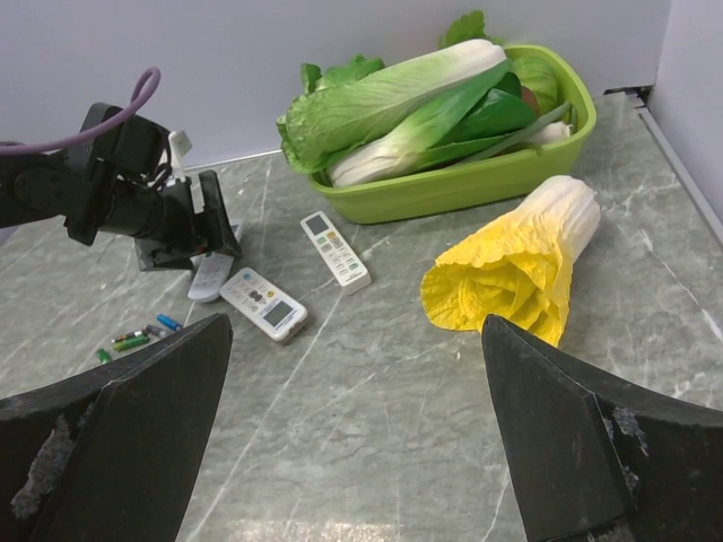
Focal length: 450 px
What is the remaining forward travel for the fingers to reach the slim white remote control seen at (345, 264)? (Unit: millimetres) Estimated 259 mm.
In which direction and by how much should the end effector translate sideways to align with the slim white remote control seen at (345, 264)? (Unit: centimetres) About 2.6 cm to the left, I think.
